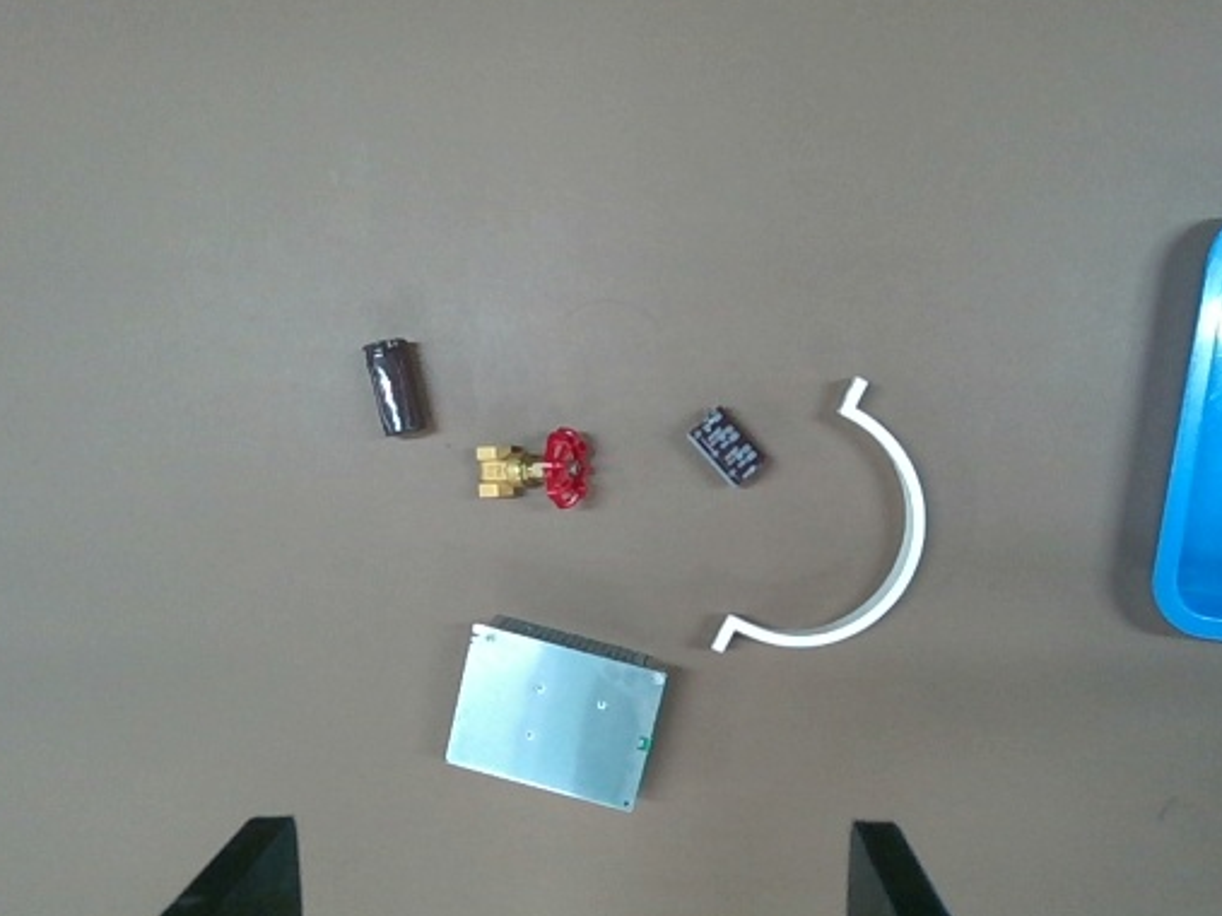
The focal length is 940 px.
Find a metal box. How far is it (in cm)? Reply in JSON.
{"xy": [560, 719], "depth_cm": 61.2}
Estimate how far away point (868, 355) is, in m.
0.60
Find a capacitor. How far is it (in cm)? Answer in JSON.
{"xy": [396, 386], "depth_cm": 61.1}
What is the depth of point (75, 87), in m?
0.63
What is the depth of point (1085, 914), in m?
0.63
